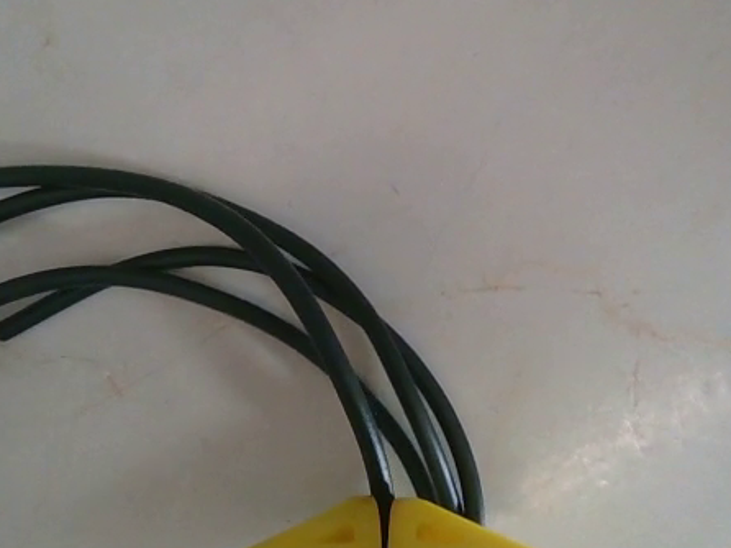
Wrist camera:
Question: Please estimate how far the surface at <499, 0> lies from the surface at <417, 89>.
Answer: 0.7 inches

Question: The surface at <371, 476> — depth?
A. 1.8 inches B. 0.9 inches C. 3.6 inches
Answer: C.

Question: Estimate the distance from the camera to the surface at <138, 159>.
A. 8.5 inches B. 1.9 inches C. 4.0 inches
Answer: C.

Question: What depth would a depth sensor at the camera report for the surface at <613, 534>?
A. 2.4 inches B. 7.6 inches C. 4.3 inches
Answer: C.

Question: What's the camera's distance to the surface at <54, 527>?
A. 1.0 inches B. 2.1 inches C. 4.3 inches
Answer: C.

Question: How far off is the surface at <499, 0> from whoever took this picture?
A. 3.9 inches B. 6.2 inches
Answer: A.

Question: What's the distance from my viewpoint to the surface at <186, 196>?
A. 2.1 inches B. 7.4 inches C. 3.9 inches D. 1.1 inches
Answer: C.

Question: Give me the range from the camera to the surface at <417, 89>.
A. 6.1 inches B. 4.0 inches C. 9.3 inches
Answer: B.

